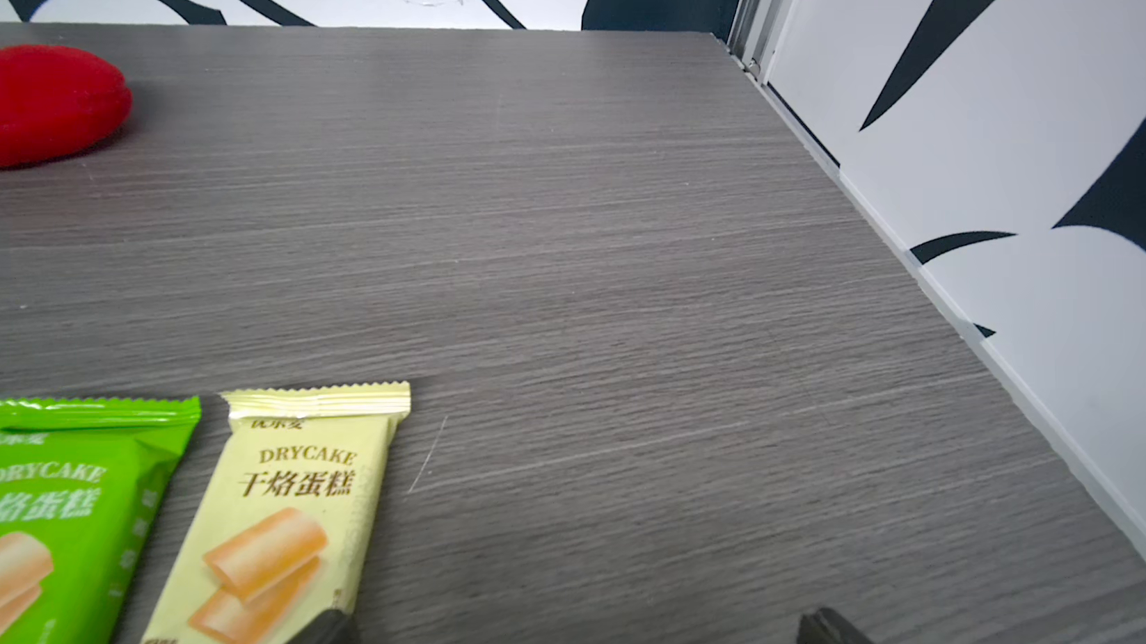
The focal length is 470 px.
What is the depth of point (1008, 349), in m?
0.25
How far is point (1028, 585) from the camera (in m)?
0.16
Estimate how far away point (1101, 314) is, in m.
0.22
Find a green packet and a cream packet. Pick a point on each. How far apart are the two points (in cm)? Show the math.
Green packet: pixel (56, 492), depth ≈ 12.7 cm
Cream packet: pixel (270, 558), depth ≈ 12.4 cm
Difference across the image ≈ 6.3 cm
Depth difference = 12.7 - 12.4 = 0.3 cm
Distance = √(difference across the image² + depth difference²) = √(6.3² + 0.3²) = 6.3 cm
